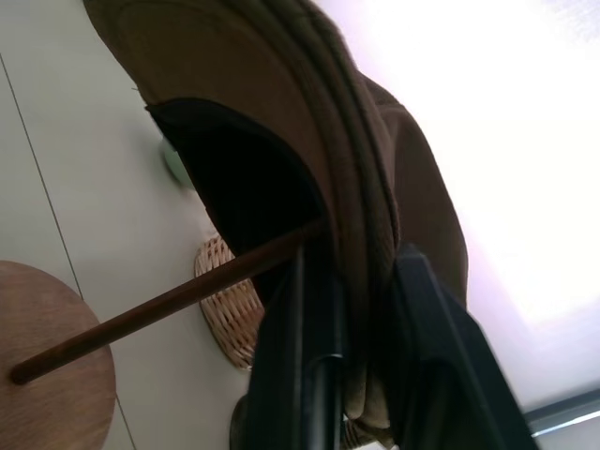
**Give me the depth of point column 172, row 124.
[a] 9.6 inches
[b] 5.4 inches**
[b]

**What is the distance between point column 42, row 194 and point column 202, row 343, measured point to point?
[a] 2.6 inches
[b] 8.8 inches
[c] 5.9 inches
[d] 3.9 inches**
[b]

**From point column 43, row 418, how far is point column 172, row 124?
[a] 7.4 inches
[b] 58.5 inches
[c] 14.7 inches
[d] 29.4 inches**
[a]

**Would you say point column 62, row 217 lies more than 7.7 inches from where the camera is?
[a] No
[b] Yes**
[b]

**Does point column 307, row 74 lie farther from the camera than point column 43, row 418?
[a] Yes
[b] No**
[b]

**How far off is point column 340, row 141 from whoever took this picture?
[a] 2.6 inches
[b] 1.2 inches**
[a]

**Determine the distance from point column 340, row 141 to point column 62, row 217.
[a] 12.3 inches
[b] 21.1 inches**
[a]

